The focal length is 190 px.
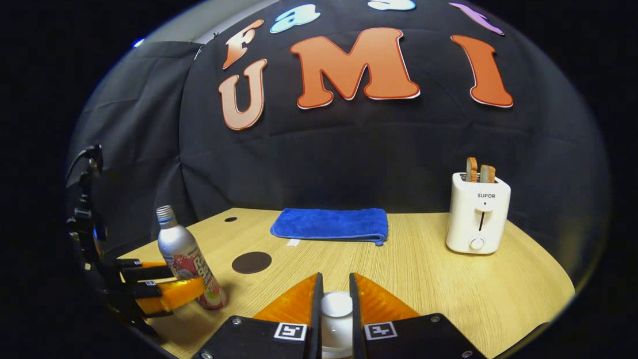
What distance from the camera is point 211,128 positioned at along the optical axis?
0.718 meters

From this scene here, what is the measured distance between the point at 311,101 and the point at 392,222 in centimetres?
45.6

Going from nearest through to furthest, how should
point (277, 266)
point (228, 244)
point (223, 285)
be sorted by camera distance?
point (223, 285) → point (277, 266) → point (228, 244)

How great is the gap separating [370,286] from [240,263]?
331 mm

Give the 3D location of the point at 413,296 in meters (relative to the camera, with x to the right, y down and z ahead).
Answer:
(0.136, 0.191, 0.187)

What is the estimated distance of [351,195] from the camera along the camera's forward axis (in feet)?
1.773

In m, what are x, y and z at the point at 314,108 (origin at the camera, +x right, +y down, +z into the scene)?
(-0.017, -0.238, 0.504)

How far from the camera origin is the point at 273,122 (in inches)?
22.56

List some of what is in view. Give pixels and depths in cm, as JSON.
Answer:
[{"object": "dark round coaster", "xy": [251, 262], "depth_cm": 33.6}]

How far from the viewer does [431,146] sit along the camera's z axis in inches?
15.84

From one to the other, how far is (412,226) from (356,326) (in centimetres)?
41.8

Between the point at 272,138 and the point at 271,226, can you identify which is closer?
the point at 271,226

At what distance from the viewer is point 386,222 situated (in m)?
0.441

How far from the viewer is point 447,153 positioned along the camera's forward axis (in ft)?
1.271

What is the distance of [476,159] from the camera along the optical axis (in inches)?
13.81

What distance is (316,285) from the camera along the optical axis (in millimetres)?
114

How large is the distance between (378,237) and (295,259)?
0.193 meters

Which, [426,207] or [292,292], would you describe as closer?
[292,292]
